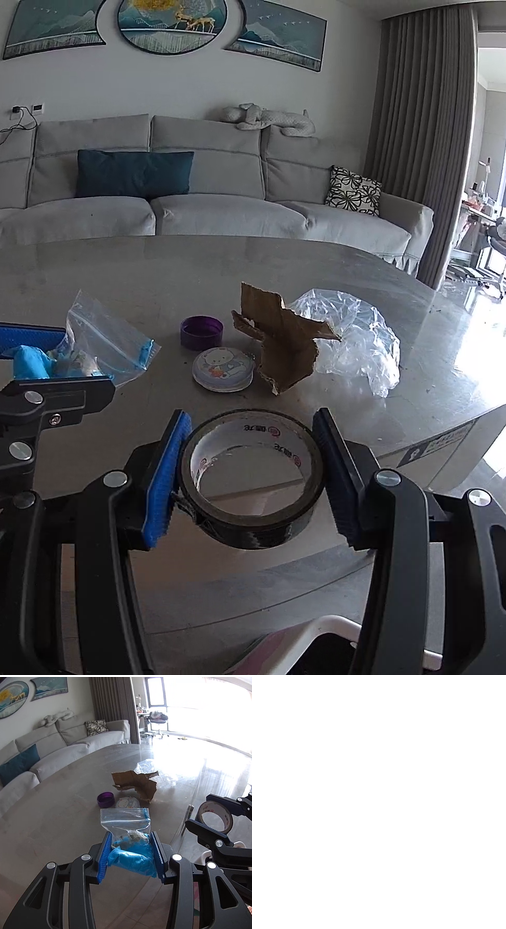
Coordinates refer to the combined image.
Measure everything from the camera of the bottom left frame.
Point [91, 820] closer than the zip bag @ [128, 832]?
No.
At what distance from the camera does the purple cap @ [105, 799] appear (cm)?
30.6 centimetres.
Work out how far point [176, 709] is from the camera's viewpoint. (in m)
2.544 metres.
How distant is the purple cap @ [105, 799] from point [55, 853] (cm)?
18.3 centimetres.
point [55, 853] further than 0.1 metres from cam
Yes.
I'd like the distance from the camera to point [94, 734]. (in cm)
171.5 centimetres.
